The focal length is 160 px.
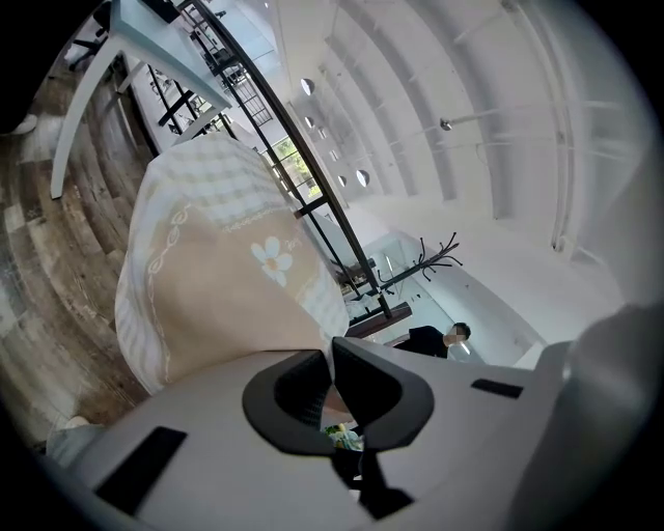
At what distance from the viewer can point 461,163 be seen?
191.1 centimetres

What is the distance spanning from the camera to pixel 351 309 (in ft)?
3.580

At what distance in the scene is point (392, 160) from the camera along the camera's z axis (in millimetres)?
3106

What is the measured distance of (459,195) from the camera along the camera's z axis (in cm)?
232.8

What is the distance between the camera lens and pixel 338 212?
1.000 metres

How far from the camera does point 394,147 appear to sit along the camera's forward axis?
2.821 m

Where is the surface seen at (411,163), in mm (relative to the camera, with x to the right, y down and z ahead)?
(1680, -2117, 2772)

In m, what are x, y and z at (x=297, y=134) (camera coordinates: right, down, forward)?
(-0.204, -0.764, 0.761)

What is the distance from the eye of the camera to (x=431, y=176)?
260.5cm

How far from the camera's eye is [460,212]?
2.504 m

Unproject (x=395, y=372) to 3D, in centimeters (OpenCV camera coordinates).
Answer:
(2.9, 5.0, 6.0)

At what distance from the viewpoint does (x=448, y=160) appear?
81.50 inches
